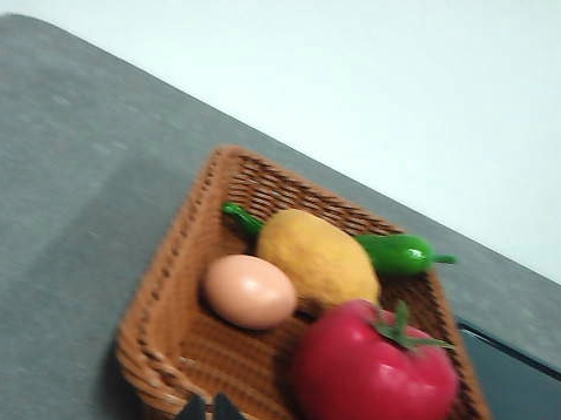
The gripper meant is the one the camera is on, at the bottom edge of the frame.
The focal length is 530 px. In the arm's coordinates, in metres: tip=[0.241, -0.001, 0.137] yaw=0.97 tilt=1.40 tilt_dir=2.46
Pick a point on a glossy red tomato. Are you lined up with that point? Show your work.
Glossy red tomato: at (372, 378)
Where the gripper would land if lowered vertically: below the image
Gap right in the image ≈ 0.102 m
Gap up in the image ≈ 0.102 m
Image right, in the arm's axes = (cos(yaw), sin(yaw)) = (cos(0.97), sin(0.97)) = (0.565, 0.825)
Image up, in the arm's axes = (-sin(yaw), cos(yaw)) = (-0.825, 0.565)
Move = gap right × image right + gap up × image up = 0.102 × (0.565, 0.825) + 0.102 × (-0.825, 0.565) = (-0.027, 0.142) m
New position = tip + move = (0.241, -0.001) + (-0.027, 0.142) = (0.214, 0.141) m
Length of the move = √((-0.027)² + 0.142²) = 0.145 m
Lined up (within 0.02 m)? 0.145 ≥ 0.02, so no
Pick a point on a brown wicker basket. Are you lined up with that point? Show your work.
Brown wicker basket: at (176, 340)
Where the gripper would land if lowered vertically: below the image
Gap right in the image ≈ 0.020 m
Gap up in the image ≈ 0.141 m
Image right, in the arm's axes = (cos(yaw), sin(yaw)) = (cos(0.97), sin(0.97)) = (0.565, 0.825)
Image up, in the arm's axes = (-sin(yaw), cos(yaw)) = (-0.825, 0.565)
Move = gap right × image right + gap up × image up = 0.020 × (0.565, 0.825) + 0.141 × (-0.825, 0.565) = (-0.105, 0.096) m
New position = tip + move = (0.241, -0.001) + (-0.105, 0.096) = (0.136, 0.095) m
Length of the move = √((-0.105)² + 0.096²) = 0.142 m
Lined up (within 0.02 m)? 0.142 ≥ 0.02, so no
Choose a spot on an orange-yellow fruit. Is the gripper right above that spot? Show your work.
Orange-yellow fruit: at (318, 255)
Where the gripper would land if lowered vertically: below the image
Gap right in the image ≈ 0.094 m
Gap up in the image ≈ 0.213 m
Image right, in the arm's axes = (cos(yaw), sin(yaw)) = (cos(0.97), sin(0.97)) = (0.565, 0.825)
Image up, in the arm's axes = (-sin(yaw), cos(yaw)) = (-0.825, 0.565)
Move = gap right × image right + gap up × image up = 0.094 × (0.565, 0.825) + 0.213 × (-0.825, 0.565) = (-0.123, 0.198) m
New position = tip + move = (0.241, -0.001) + (-0.123, 0.198) = (0.118, 0.197) m
Length of the move = √((-0.123)² + 0.198²) = 0.233 m
Lined up (within 0.02 m)? 0.233 ≥ 0.02, so no
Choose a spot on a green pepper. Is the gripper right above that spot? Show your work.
Green pepper: at (398, 252)
Where the gripper would land if lowered vertically: below the image
Gap right in the image ≈ 0.167 m
Gap up in the image ≈ 0.261 m
Image right, in the arm's axes = (cos(yaw), sin(yaw)) = (cos(0.97), sin(0.97)) = (0.565, 0.825)
Image up, in the arm's axes = (-sin(yaw), cos(yaw)) = (-0.825, 0.565)
Move = gap right × image right + gap up × image up = 0.167 × (0.565, 0.825) + 0.261 × (-0.825, 0.565) = (-0.121, 0.285) m
New position = tip + move = (0.241, -0.001) + (-0.121, 0.285) = (0.120, 0.284) m
Length of the move = √((-0.121)² + 0.285²) = 0.310 m
Lined up (within 0.02 m)? 0.310 ≥ 0.02, so no
